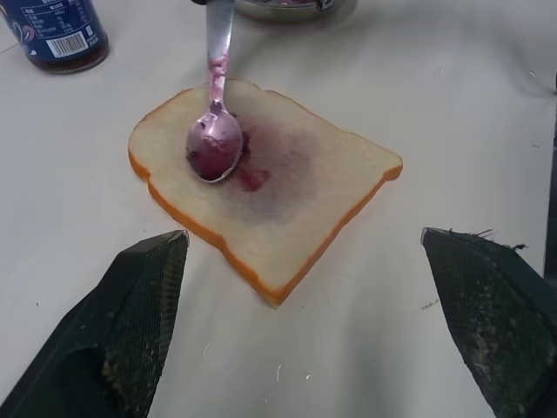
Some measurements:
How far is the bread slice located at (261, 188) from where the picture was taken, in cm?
17.3 cm
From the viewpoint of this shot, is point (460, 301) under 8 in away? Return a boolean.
true
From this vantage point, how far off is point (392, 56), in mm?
264 mm
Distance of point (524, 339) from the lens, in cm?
6.2 cm
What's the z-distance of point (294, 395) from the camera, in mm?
132 mm
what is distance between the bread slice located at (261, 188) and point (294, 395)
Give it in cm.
9.4 cm
